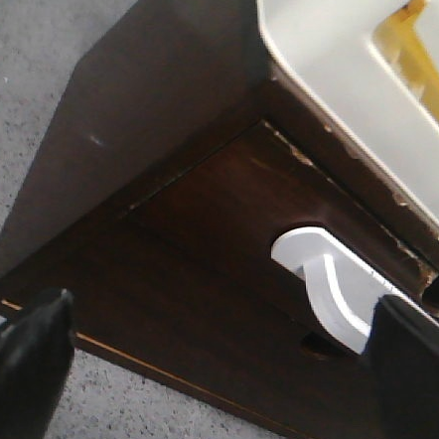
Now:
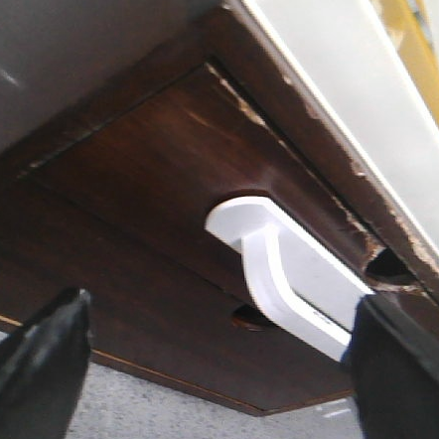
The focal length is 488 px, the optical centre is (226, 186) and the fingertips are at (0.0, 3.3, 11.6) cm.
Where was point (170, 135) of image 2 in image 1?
[237, 177]
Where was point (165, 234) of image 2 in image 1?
[237, 264]
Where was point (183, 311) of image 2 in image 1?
[255, 338]
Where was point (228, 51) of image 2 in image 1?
[278, 110]
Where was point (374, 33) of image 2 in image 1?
[397, 87]
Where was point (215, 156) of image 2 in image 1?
[275, 193]
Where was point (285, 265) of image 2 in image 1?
[343, 288]
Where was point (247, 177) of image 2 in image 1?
[303, 210]
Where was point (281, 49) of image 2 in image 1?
[320, 105]
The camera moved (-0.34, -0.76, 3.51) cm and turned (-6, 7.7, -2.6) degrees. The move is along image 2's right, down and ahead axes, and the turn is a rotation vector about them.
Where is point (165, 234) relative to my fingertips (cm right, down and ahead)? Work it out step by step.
Match in image 1: (237, 264)
Lens distortion: small
Without the rotation = (237, 264) rotated by (6, -7.7, 2.6) degrees = (169, 211)
Shift in y = 211 - 234 = -23 px
Pixels from centre = 211 - 186 = 25 px
Depth = (focal length * move down - pixels from centre * move ahead) / shift = (488 * (-0.76) - 25 * 3.51) / (-23) = (-370.88 - 87.75) / (-23) = -458.63 / (-23) = 19.9 cm
Right of the camera = (x - centre x) * depth / focal length = (165 - 226) * 19.9 / 488 = -2.5 cm
Down from the camera = (y - centre y) * depth / focal length = (234 - 186) * 19.9 / 488 = 2.0 cm
From the fingertips = (right, down, depth) - fingertips = (-2.5, 2.0, 19.9) - (0.0, 3.3, 11.6) = (-2.5, -1.3, 8.3) cm
Would the fingertips close on that exact spot? no
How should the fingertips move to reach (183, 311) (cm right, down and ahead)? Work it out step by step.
Match in image 1: (255, 338)
Lens distortion: small
Without the rotation = (255, 338) rotated by (6, -7.7, 2.6) degrees = (184, 283)
Shift in y = 283 - 311 = -28 px
Pixels from centre = 283 - 186 = 97 px
Depth = (focal length * move down - pixels from centre * move ahead) / shift = (488 * (-0.76) - 97 * 3.51) / (-28) = (-370.88 - 340.47) / (-28) = -711.35 / (-28) = 25.4 cm
Right of the camera = (x - centre x) * depth / focal length = (183 - 226) * 25.4 / 488 = -2.2 cm
Down from the camera = (y - centre y) * depth / focal length = (311 - 186) * 25.4 / 488 = 6.5 cm
From the fingertips = (right, down, depth) - fingertips = (-2.2, 6.5, 25.4) - (0.0, 3.3, 11.6) = (-2.2, 3.2, 13.8) cm
Would the fingertips close on that exact spot? no
